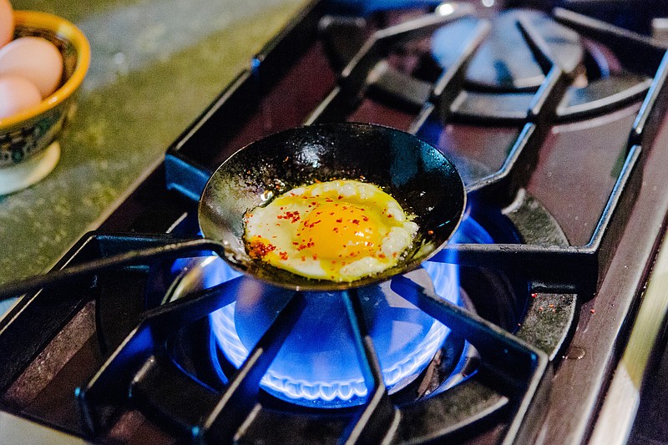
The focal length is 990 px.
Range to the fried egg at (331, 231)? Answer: 617 millimetres.
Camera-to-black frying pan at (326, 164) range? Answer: 665 millimetres.
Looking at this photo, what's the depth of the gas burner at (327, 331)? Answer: 570 millimetres.
